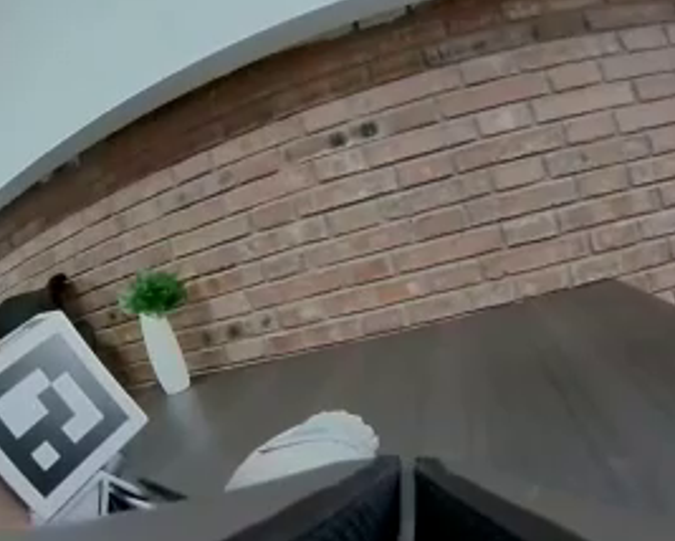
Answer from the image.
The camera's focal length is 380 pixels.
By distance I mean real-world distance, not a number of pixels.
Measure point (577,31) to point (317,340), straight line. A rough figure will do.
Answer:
Roughly 94 cm in a straight line.
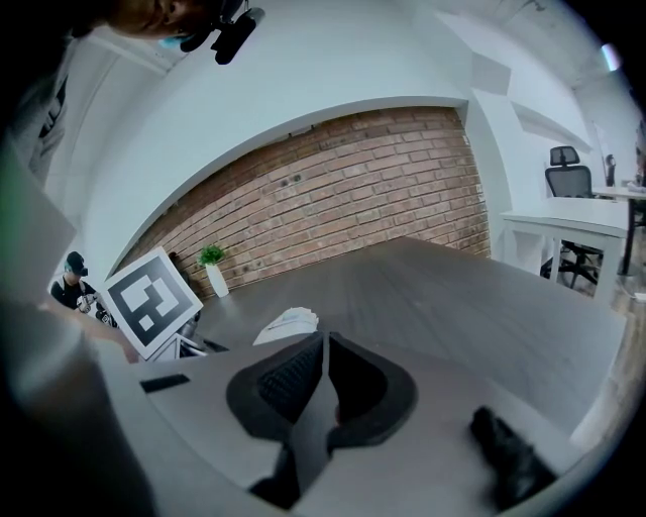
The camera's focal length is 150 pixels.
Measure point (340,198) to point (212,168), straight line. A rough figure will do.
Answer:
Roughly 72 cm in a straight line.
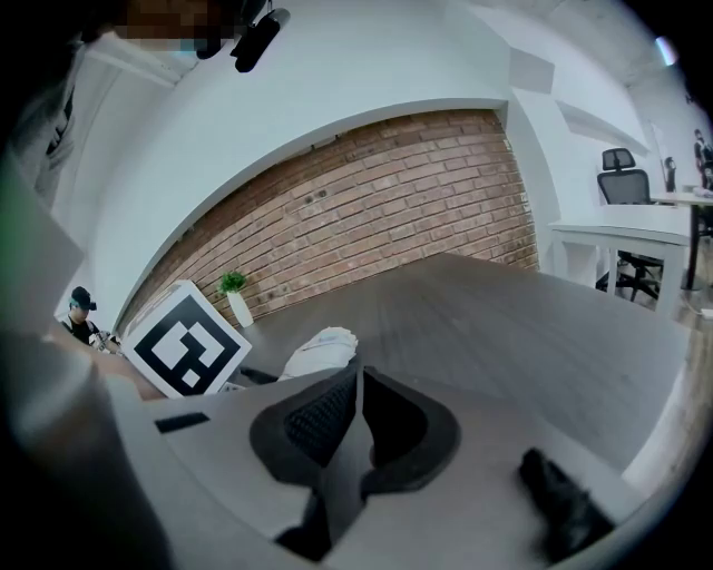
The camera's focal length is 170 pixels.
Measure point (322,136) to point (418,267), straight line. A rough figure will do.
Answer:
Roughly 71 cm in a straight line.
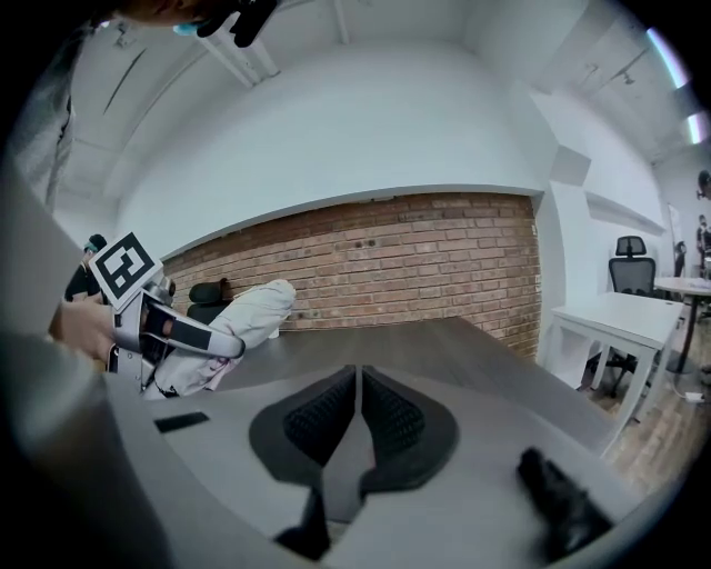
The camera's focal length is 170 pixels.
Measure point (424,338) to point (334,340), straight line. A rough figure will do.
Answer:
Roughly 41 cm in a straight line.
